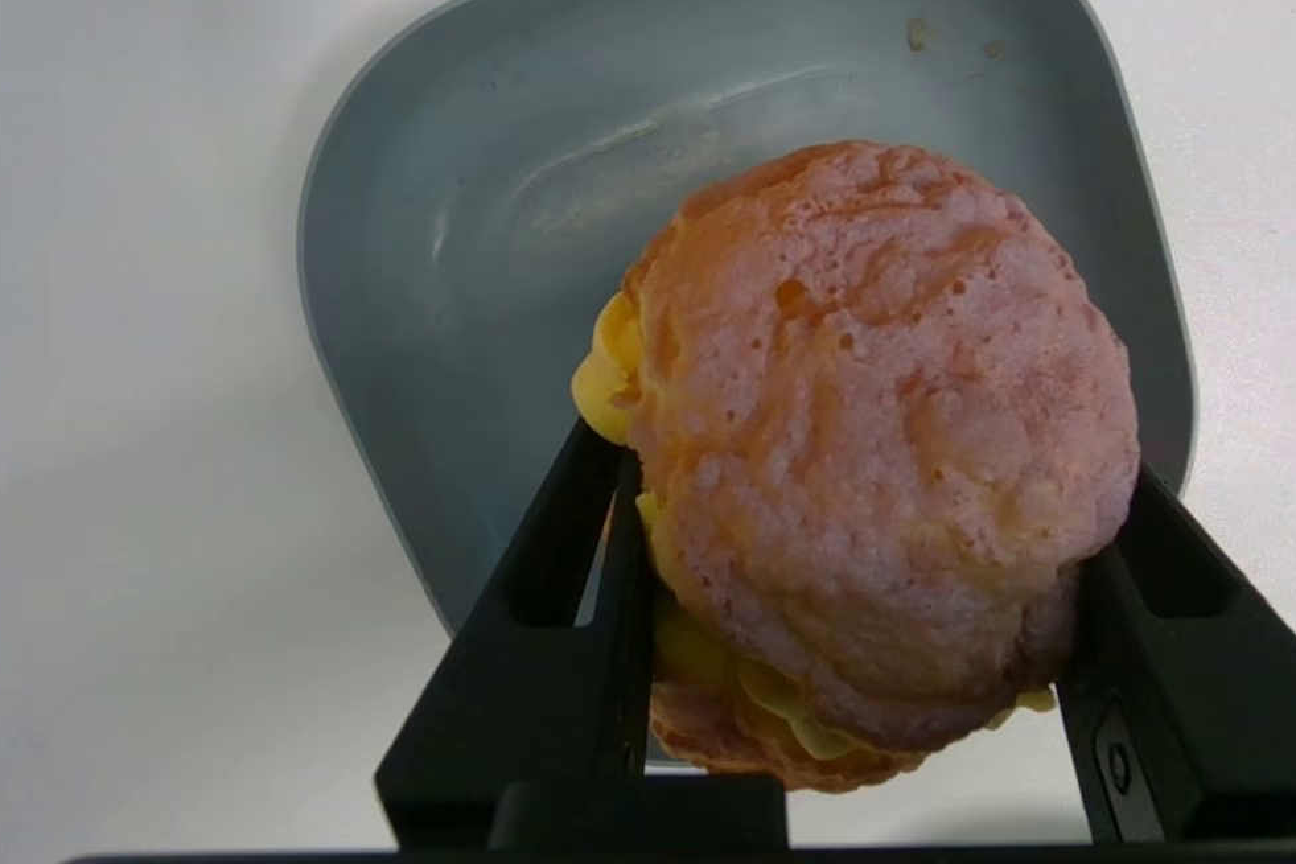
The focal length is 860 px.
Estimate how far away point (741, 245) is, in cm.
9.6
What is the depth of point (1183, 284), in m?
0.166
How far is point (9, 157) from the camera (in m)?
0.153
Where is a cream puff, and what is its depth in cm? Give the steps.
Pixel: (896, 350)
Endpoints: (798, 151), (937, 750)
Apparent size = √((937 − 798)² + (750 − 151)²) = 615 px
True size ≈ 7.1 cm
Distance from the camera = focal length × true size ÷ apparent size = 860 × 7.1 ÷ 615 = 9.9 cm
